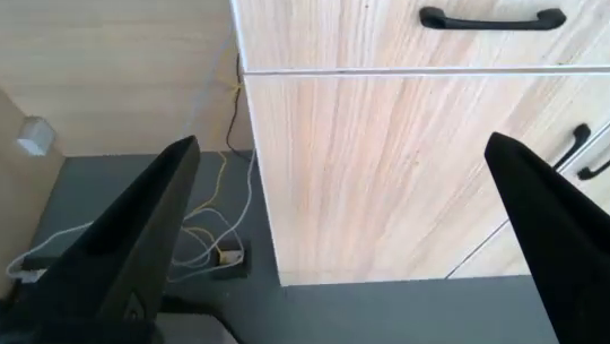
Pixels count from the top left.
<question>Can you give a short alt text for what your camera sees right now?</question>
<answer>Gripper facing pale cabinets beside tangled cables</answer>
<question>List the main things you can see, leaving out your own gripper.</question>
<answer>Cabinet, black handles, cables, grey floor, small white box on the left panel</answer>
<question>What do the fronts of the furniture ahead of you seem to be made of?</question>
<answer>They look like wood or a wood-effect laminate with a pale grain.</answer>
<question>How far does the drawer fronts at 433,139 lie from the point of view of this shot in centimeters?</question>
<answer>47.3 cm.</answer>
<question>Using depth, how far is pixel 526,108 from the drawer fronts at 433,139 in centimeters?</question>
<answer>11.3 cm</answer>
